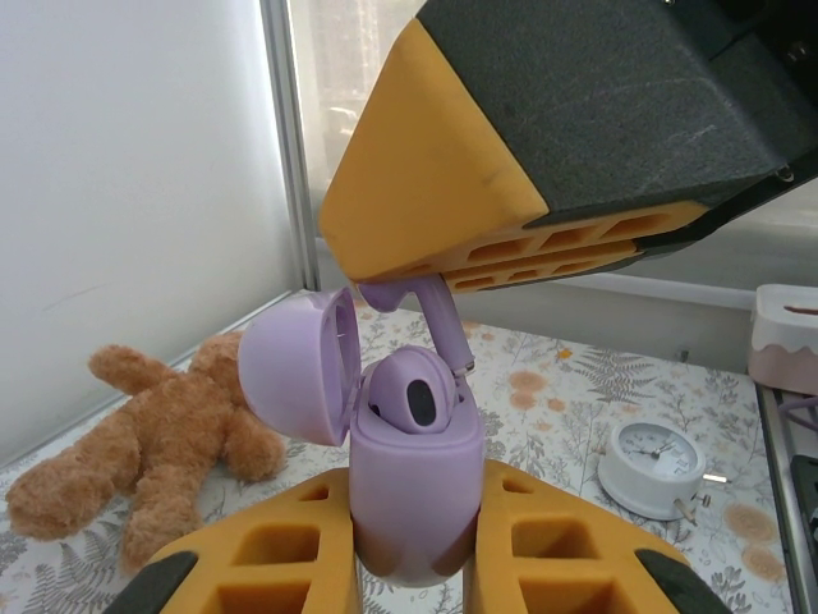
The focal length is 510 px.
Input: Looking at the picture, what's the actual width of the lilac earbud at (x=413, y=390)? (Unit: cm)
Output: 1.3 centimetres
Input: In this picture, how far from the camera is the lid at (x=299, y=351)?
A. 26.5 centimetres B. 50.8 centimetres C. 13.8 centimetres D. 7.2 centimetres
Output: D. 7.2 centimetres
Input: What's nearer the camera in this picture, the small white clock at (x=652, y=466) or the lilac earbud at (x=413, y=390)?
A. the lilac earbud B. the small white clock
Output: A. the lilac earbud
